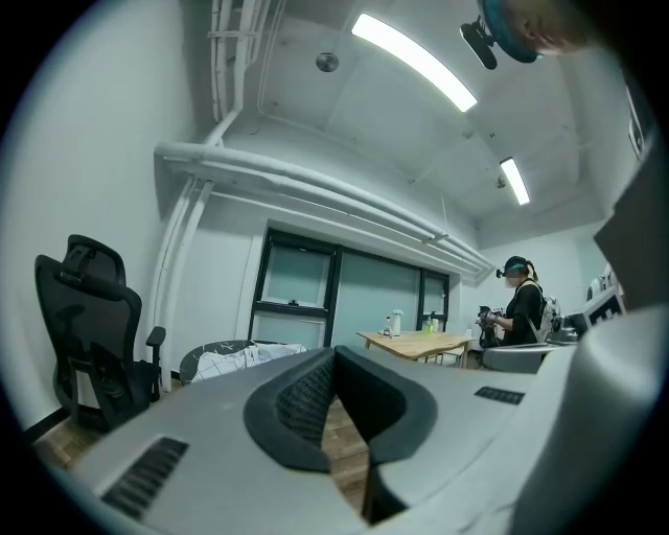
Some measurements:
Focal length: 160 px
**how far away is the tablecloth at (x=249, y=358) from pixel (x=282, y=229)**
The distance is about 1.40 m.

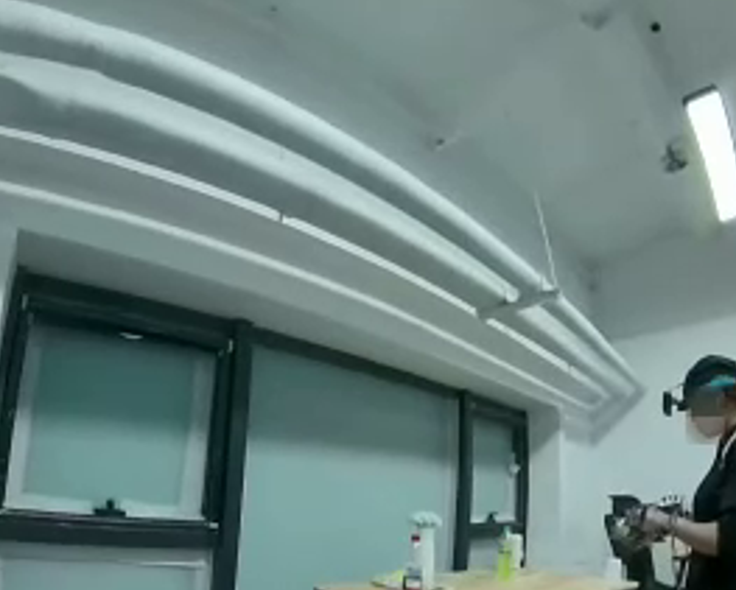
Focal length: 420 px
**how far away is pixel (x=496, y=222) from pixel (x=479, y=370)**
The distance is about 1.09 m.

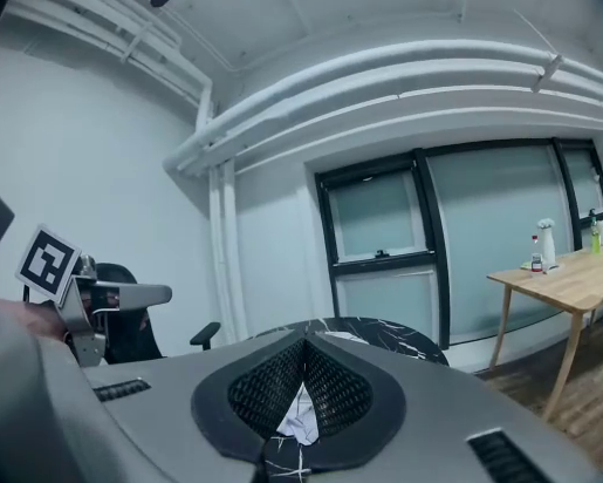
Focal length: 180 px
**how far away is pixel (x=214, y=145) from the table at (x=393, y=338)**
The distance is about 1.65 m.

